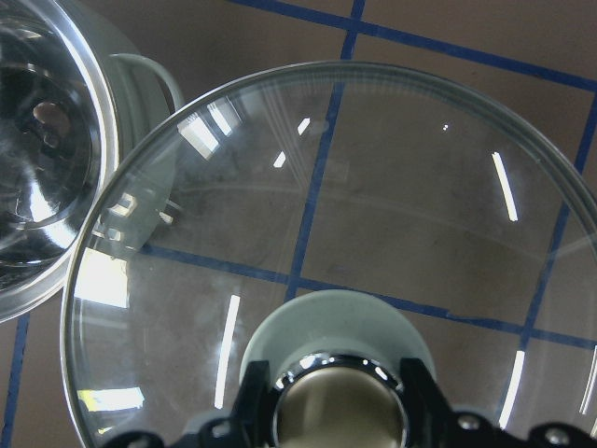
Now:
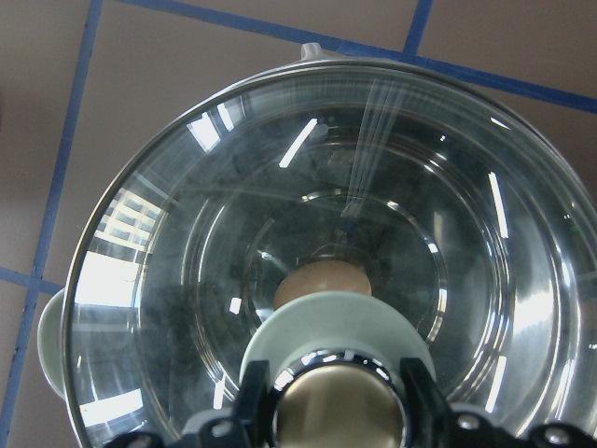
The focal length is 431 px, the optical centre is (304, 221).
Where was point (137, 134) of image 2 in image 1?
out of view
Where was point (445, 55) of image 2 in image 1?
out of view
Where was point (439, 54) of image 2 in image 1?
out of view
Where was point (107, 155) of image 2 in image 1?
out of view
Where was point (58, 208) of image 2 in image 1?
out of view
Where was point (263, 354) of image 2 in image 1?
moved
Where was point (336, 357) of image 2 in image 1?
moved
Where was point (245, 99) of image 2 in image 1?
moved
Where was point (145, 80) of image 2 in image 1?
out of view
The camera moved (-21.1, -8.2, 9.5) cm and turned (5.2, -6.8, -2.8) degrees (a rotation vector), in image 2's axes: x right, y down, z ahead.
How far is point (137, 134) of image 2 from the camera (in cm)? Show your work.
Same point in image 1: out of view, so can't triangulate
Estimated depth ≈ 33.4 cm
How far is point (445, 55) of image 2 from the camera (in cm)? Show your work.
Same point in image 1: out of view, so can't triangulate
Estimated depth ≈ 30.8 cm
